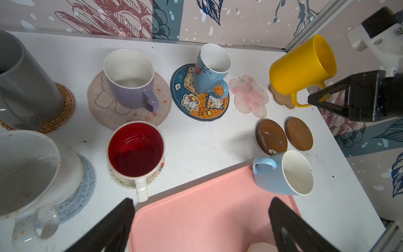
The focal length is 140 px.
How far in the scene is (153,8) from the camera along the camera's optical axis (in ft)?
1.268

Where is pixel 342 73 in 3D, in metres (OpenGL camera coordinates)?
(0.553, 0.181, -0.549)

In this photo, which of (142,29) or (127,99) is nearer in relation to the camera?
(127,99)

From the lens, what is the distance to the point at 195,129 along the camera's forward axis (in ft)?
1.189

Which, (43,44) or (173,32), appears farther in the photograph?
(173,32)

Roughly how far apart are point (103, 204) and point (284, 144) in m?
0.470

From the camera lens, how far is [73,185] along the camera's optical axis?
20.7 centimetres

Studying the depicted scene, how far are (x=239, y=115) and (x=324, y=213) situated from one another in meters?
0.353

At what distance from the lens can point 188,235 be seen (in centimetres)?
27.0

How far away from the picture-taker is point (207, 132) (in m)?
0.370

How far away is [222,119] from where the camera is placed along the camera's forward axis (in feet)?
1.318

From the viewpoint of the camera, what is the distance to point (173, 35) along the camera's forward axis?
1.541 feet

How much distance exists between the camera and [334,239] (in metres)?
0.380

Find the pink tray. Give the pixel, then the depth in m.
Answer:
(207, 231), 0.284 m

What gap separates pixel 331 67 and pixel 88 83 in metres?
0.512

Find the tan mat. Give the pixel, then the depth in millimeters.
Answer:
[281, 99], 516 millimeters

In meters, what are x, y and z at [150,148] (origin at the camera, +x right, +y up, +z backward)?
(-0.104, -0.050, -0.296)

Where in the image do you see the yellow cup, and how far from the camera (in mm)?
[300, 65], 262 mm

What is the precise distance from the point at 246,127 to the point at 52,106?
435 mm
